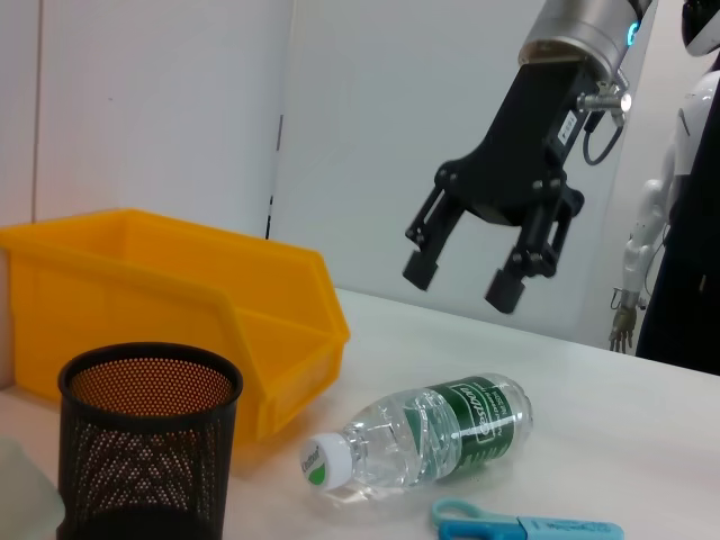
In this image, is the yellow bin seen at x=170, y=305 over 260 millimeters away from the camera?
Yes
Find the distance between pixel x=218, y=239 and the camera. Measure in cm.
55.8 centimeters
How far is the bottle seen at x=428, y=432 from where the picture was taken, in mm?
431 millimeters
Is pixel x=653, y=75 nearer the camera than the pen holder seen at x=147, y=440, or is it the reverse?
The pen holder seen at x=147, y=440
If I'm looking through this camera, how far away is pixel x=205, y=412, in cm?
30.0 centimeters
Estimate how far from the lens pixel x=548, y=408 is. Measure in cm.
60.6 centimeters
